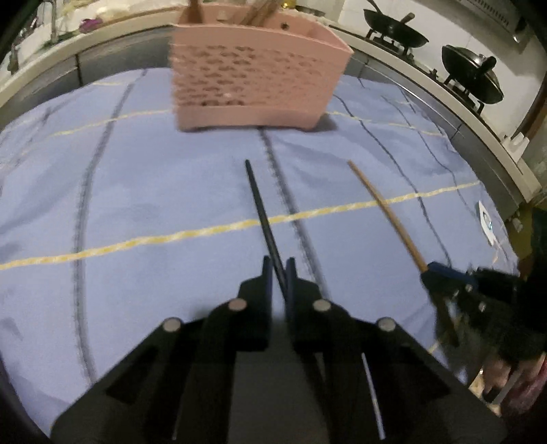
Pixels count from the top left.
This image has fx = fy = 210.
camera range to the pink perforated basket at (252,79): 15.1cm.
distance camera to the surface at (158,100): 19.7cm.
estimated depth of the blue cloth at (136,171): 13.9cm.
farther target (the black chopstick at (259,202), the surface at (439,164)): The surface at (439,164).
